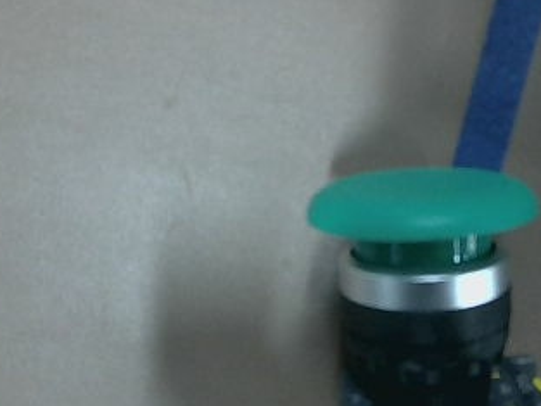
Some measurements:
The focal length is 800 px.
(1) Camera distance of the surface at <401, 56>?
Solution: 6.0in.
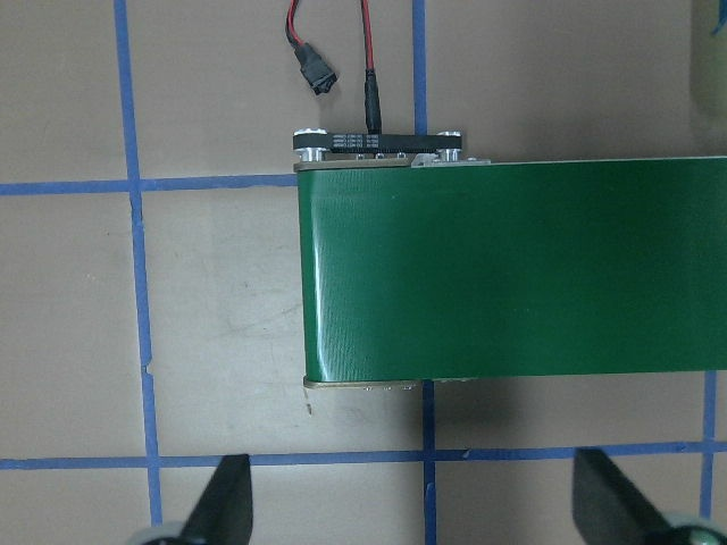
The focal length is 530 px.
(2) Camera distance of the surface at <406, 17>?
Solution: 16.5in.
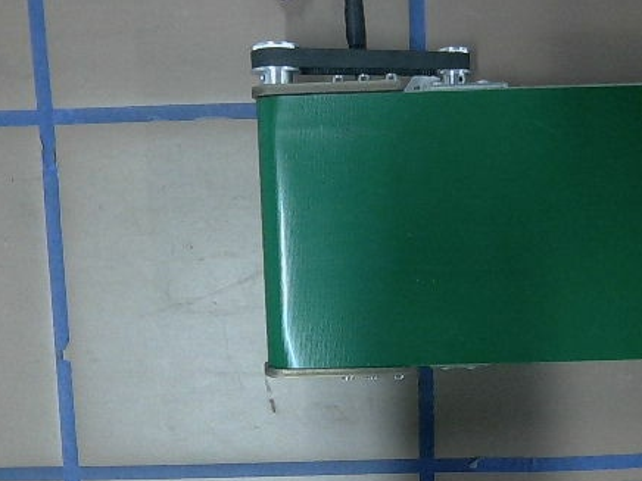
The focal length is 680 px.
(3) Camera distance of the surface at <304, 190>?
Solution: 14.5in.
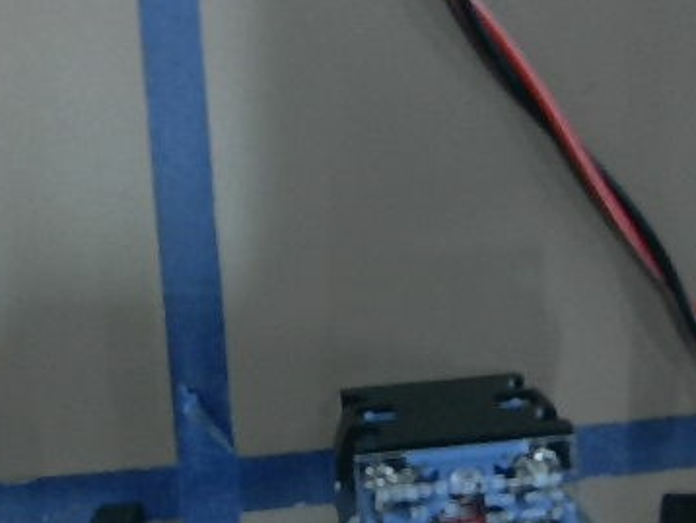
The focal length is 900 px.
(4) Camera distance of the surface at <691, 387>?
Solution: 6.5in.
